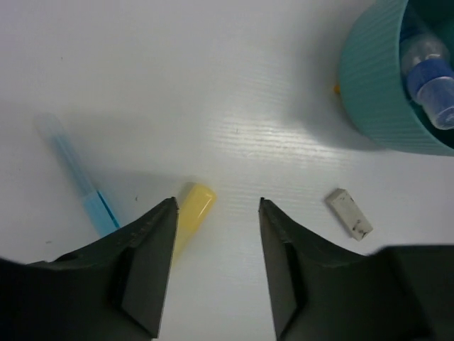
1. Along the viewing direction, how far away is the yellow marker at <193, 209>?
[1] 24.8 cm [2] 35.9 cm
1
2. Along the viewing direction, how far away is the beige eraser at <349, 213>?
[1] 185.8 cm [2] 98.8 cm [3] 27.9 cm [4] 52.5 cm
3
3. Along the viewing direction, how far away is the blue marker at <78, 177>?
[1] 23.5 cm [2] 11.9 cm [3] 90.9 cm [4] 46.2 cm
1
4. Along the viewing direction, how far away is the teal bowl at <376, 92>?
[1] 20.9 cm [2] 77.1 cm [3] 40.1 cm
1
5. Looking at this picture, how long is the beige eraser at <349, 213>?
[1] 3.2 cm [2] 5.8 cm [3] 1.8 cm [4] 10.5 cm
2
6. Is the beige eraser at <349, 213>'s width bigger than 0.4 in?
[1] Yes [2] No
1
